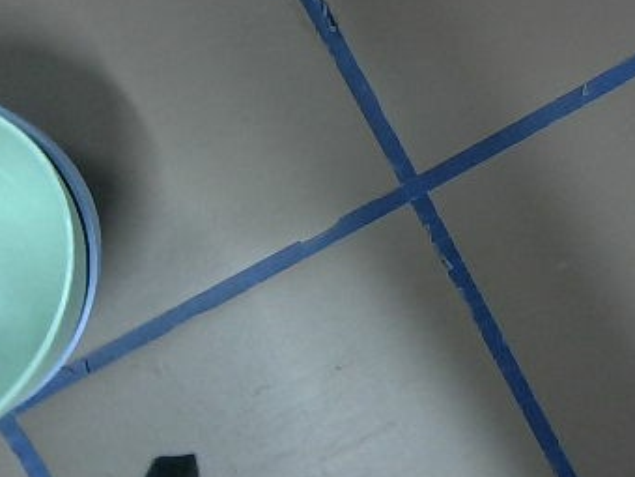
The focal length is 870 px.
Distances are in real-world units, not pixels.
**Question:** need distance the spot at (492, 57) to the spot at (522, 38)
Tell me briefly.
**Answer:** 0.7 inches

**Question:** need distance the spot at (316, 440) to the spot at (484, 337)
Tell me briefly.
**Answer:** 4.1 inches

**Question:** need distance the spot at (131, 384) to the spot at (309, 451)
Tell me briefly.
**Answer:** 3.9 inches

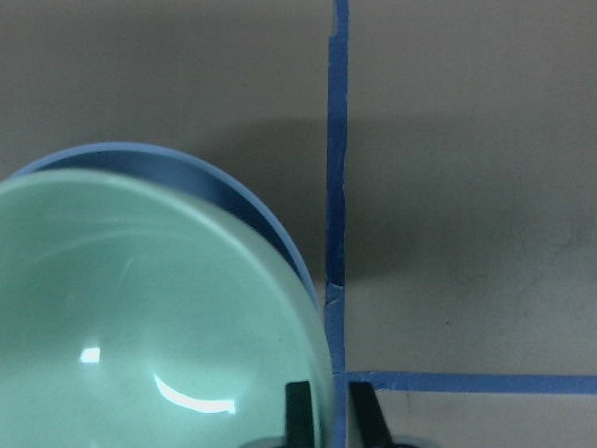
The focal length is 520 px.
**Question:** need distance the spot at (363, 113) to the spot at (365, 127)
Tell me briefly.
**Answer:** 0.3 inches

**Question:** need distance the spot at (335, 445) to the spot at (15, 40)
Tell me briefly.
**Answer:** 10.5 inches

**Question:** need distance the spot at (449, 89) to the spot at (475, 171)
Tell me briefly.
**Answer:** 1.7 inches

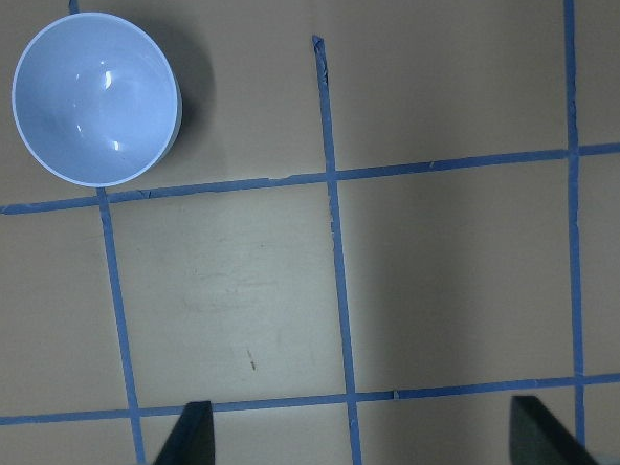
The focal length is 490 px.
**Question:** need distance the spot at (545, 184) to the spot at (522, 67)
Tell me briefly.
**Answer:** 4.6 inches

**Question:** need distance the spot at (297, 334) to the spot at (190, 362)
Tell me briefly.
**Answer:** 4.8 inches

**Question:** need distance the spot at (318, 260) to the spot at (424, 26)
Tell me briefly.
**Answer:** 10.0 inches

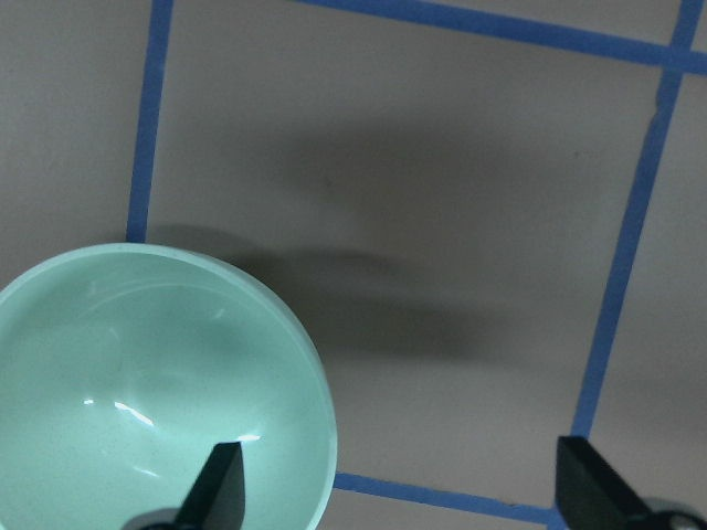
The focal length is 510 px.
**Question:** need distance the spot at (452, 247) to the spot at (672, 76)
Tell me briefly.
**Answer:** 4.8 inches

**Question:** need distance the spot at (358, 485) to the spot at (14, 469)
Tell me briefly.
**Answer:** 6.2 inches

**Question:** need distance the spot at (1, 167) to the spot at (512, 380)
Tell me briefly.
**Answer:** 10.6 inches

